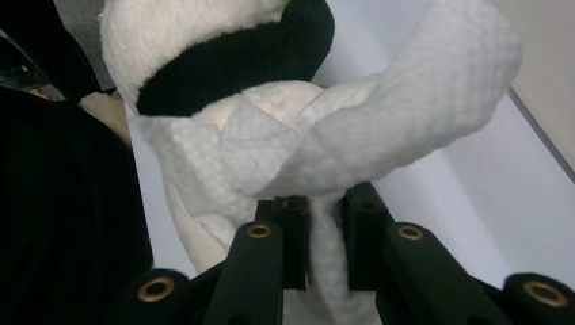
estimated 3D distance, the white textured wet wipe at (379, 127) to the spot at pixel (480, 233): 20.1 cm.
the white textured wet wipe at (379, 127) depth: 7.2 cm.
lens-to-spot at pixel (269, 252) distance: 6.4 cm.
